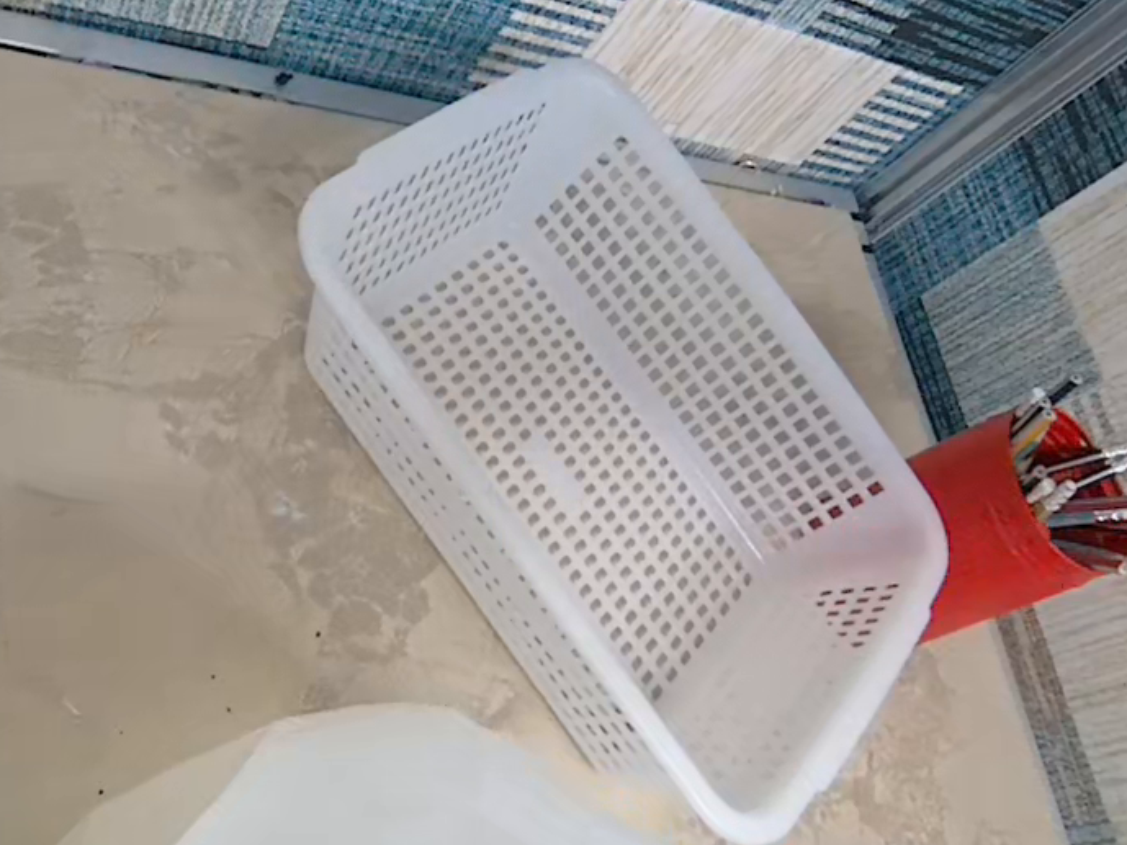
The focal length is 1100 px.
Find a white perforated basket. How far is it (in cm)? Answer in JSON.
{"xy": [633, 453], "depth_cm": 68.8}
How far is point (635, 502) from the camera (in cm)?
67.4
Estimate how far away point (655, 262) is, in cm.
67.5
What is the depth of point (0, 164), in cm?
55.7
